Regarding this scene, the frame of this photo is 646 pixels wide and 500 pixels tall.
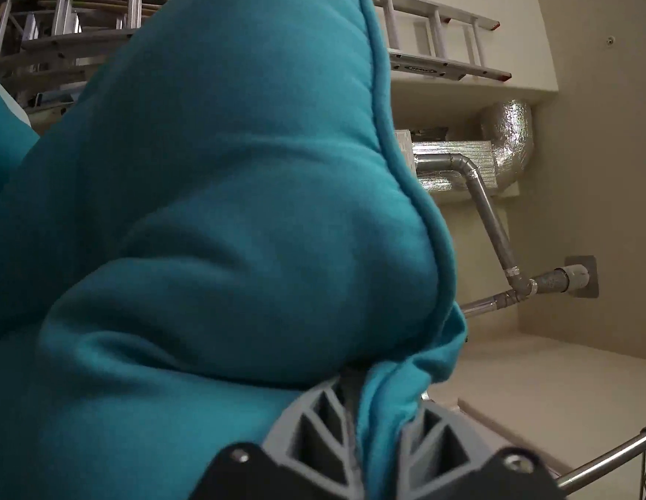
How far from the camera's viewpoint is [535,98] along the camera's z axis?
228.3 cm

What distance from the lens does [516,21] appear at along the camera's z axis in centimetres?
212.7

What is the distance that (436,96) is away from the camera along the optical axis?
221.0 centimetres

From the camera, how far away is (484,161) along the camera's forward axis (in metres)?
2.260

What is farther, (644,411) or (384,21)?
(384,21)

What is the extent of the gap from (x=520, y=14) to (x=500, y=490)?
9.639 feet

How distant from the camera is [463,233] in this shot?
2.781m

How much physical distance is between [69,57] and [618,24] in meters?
2.762

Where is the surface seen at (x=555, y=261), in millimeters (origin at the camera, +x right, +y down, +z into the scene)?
(1672, 56, 2352)

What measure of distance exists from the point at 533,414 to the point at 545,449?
31.5 centimetres

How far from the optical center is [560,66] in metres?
2.136

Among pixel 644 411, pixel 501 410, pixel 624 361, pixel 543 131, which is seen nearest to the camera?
pixel 644 411

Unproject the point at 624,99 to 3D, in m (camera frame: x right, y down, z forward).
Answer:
(1.693, -0.914, 1.714)

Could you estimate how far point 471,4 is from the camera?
2.040m

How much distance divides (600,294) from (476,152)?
4.086 feet

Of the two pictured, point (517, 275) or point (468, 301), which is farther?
point (468, 301)

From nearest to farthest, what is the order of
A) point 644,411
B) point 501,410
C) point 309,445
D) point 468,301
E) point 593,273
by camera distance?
point 309,445, point 644,411, point 501,410, point 593,273, point 468,301

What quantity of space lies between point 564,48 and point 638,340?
6.405ft

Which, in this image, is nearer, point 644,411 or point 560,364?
point 644,411

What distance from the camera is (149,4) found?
1.616 meters

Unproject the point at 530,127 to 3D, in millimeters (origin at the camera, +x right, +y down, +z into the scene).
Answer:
(1447, -899, 2356)

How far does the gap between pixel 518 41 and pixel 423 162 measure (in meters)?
1.086

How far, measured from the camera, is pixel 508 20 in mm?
2110
